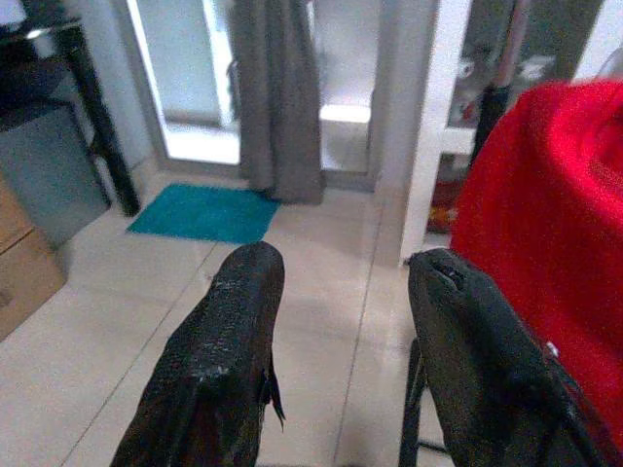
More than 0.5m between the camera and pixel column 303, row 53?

yes

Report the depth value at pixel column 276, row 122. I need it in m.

1.279m

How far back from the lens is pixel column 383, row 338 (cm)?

104.8cm

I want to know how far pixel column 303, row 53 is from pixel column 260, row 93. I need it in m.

0.179m

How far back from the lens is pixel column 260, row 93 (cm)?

122.0cm

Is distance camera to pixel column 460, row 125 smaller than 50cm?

no

